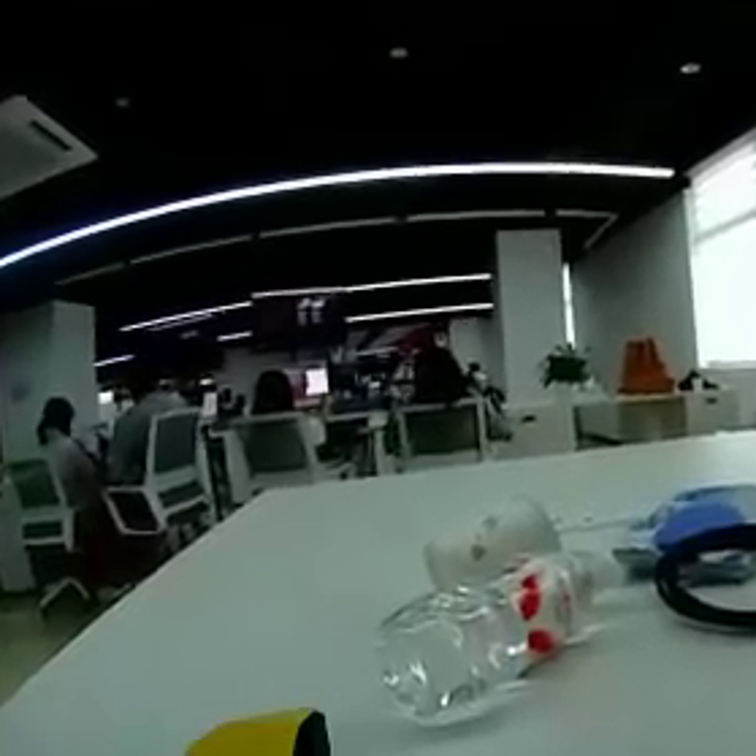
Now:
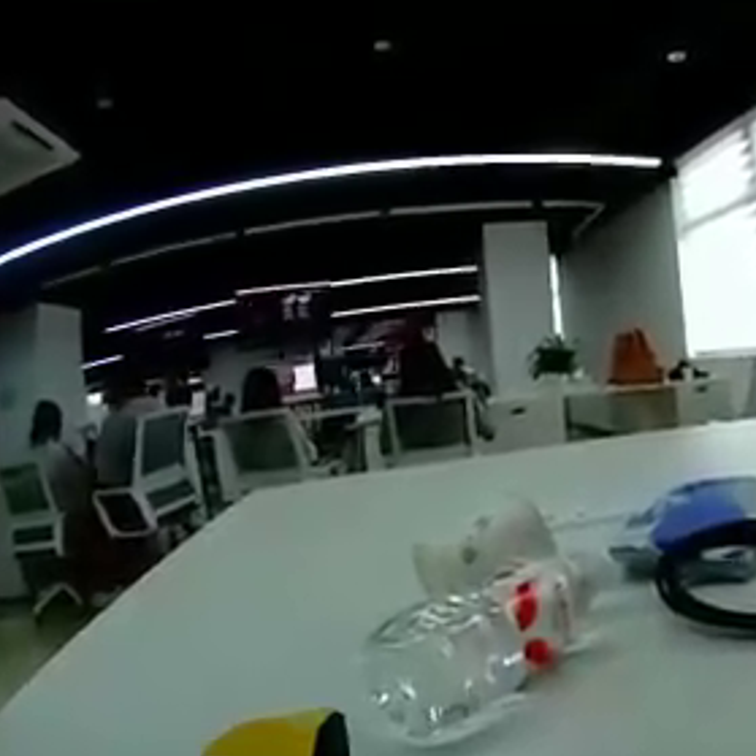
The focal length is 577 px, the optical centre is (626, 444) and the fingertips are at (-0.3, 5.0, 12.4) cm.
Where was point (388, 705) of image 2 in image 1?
[399, 686]
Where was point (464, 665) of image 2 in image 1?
[471, 652]
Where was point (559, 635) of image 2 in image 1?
[561, 627]
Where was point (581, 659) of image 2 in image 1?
[581, 650]
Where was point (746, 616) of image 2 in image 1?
[741, 614]
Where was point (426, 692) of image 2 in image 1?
[435, 675]
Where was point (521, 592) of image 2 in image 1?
[526, 585]
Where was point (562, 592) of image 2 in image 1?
[564, 586]
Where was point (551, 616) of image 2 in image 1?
[554, 609]
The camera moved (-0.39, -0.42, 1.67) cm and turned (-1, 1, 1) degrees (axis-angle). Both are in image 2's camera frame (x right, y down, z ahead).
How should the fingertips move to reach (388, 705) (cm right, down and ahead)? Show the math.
Same point in image 1: (399, 686)
Lens distortion: too large to triangulate
Depth ≈ 22.9 cm
Right of the camera ≈ -10.9 cm
Down from the camera ≈ 12.0 cm
From the fingertips = (right, down, depth) − fingertips = (-10.9, 12.0, 22.9) − (-0.3, 5.0, 12.4) = (-10.6, 7.0, 10.5) cm
Is that point where the fingertips would close? no
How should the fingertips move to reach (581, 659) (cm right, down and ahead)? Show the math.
Same point in image 1: (581, 650)
Lens distortion: too large to triangulate
Depth ≈ 31.2 cm
Right of the camera ≈ -2.6 cm
Down from the camera ≈ 12.3 cm
From the fingertips = (right, down, depth) − fingertips = (-2.6, 12.3, 31.2) − (-0.3, 5.0, 12.4) = (-2.3, 7.3, 18.8) cm
Is that point where the fingertips would close? no
